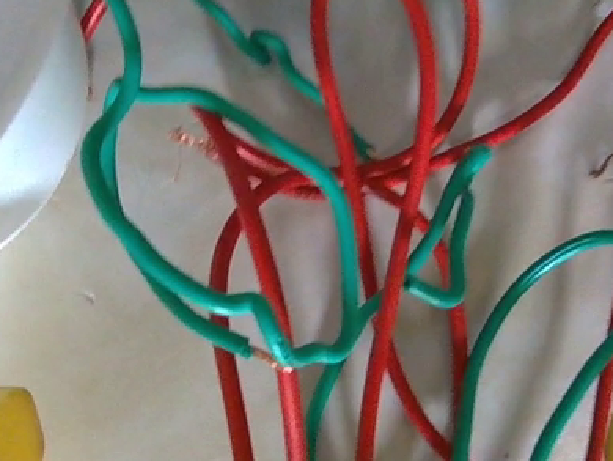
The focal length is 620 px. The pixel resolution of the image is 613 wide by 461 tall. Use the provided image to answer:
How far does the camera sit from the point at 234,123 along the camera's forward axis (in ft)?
0.42

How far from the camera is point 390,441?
0.13 meters

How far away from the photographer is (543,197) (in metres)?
0.14

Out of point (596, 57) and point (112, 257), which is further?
point (596, 57)

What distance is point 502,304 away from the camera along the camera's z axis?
13.0 centimetres

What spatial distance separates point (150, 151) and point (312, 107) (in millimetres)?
36

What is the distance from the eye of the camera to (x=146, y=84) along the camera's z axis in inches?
5.18

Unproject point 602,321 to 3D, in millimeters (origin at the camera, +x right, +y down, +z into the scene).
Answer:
(65, 20, 136)

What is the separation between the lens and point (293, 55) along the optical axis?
0.448 ft

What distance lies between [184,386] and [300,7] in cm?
8.6

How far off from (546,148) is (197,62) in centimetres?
8.1

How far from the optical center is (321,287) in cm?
13.0

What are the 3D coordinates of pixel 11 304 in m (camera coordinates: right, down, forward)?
(-0.057, 0.014, 0.122)

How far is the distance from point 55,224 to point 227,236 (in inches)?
1.35

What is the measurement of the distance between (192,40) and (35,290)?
0.202 feet

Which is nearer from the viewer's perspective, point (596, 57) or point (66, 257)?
point (66, 257)

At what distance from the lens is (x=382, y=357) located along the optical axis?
0.12 m

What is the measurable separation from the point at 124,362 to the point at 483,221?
0.264 feet

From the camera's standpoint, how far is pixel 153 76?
0.13 metres

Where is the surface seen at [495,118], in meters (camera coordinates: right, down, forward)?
(0.044, -0.026, 0.140)
